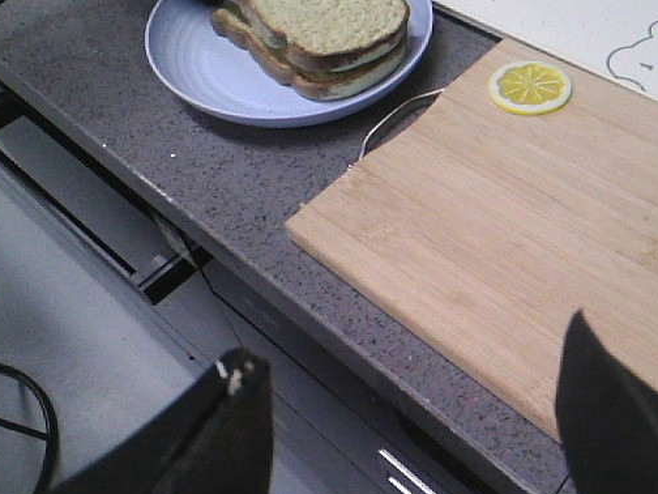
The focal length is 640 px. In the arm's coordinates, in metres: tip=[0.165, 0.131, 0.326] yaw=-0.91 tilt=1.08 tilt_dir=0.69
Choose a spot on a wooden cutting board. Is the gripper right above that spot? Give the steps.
Wooden cutting board: pixel (492, 222)
Spot straight below the gripper: below the image
Offset right in the image ≈ 0.042 m
Offset up in the image ≈ 0.201 m
Image right, in the arm's axes = (cos(yaw), sin(yaw)) = (cos(-0.91), sin(-0.91)) = (0.614, -0.790)
Image up, in the arm's axes = (-sin(yaw), cos(yaw)) = (0.790, 0.614)
Move = offset right × image right + offset up × image up = 0.042 × (0.614, -0.790) + 0.201 × (0.790, 0.614) = (0.185, 0.090) m
Target = tip + move = (0.165, 0.131) + (0.185, 0.090) = (0.350, 0.221) m
Length of the move = √(0.185² + 0.090²) = 0.206 m
Lined up (within 0.02 m)? 0.206 ≥ 0.02, so no
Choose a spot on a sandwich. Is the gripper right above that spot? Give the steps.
Sandwich: pixel (317, 15)
Spot straight below the gripper: below the image
Offset right in the image ≈ -0.070 m
Offset up in the image ≈ 0.371 m
Image right, in the arm's axes = (cos(yaw), sin(yaw)) = (cos(-0.91), sin(-0.91)) = (0.614, -0.790)
Image up, in the arm's axes = (-sin(yaw), cos(yaw)) = (0.790, 0.614)
Move = offset right × image right + offset up × image up = -0.070 × (0.614, -0.790) + 0.371 × (0.790, 0.614) = (0.250, 0.283) m
Target = tip + move = (0.165, 0.131) + (0.250, 0.283) = (0.415, 0.414) m
Length of the move = √(0.250² + 0.283²) = 0.378 m
Lined up (within 0.02 m)? 0.378 ≥ 0.02, so no
